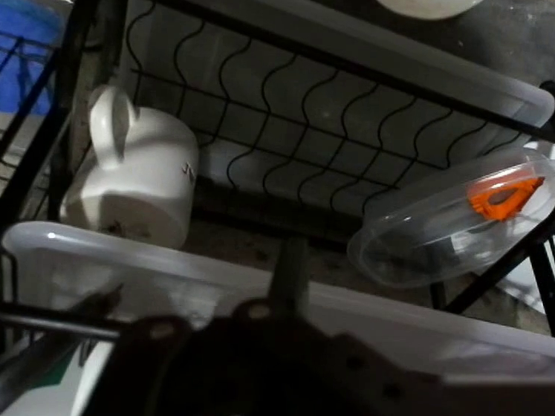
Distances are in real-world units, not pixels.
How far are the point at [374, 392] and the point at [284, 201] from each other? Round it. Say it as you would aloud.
Fifty-one centimetres

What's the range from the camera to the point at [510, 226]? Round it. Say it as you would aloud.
Sixty-one centimetres

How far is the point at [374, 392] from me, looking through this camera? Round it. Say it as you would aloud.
Eight centimetres

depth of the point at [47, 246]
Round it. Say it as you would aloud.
Twenty-nine centimetres

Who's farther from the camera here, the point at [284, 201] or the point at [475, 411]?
The point at [284, 201]

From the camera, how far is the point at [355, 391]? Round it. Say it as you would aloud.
Eight centimetres

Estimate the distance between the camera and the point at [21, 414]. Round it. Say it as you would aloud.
Twenty-eight centimetres

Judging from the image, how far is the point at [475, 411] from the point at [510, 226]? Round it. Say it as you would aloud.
Fifty-eight centimetres

